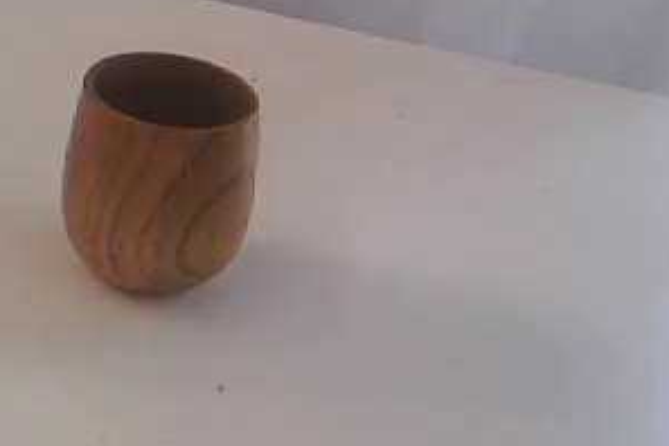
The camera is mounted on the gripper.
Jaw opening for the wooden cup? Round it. Probably around 3 in.
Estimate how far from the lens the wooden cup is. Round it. 16 in, roughly.
